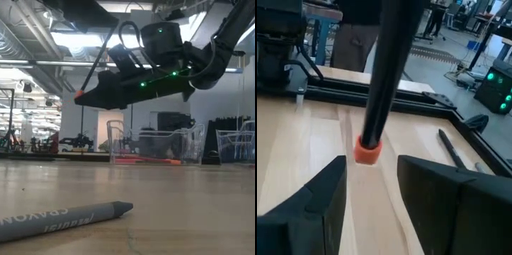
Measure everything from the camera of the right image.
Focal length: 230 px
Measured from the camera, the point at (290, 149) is 0.290 metres away.
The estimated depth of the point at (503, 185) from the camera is 0.060 metres.
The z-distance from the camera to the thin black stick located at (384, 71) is 0.062 metres.
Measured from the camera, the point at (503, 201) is 0.051 metres away.
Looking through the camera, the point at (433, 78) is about 3.698 metres away.
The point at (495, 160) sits 0.393 metres from the camera.
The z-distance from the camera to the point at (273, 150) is 0.278 metres.
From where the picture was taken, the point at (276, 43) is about 0.347 metres away.
